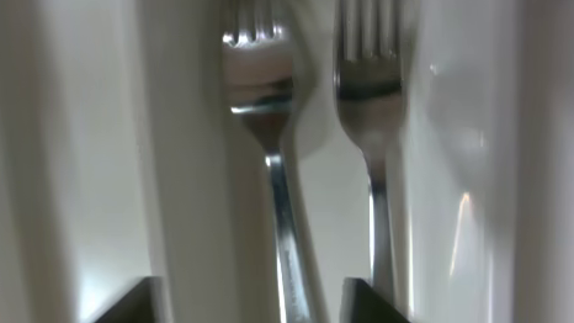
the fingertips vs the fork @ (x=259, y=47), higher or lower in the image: Lower.
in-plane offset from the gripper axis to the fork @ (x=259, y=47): Right 0.4 cm, then up 4.3 cm.
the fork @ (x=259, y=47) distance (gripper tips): 9.6 cm.
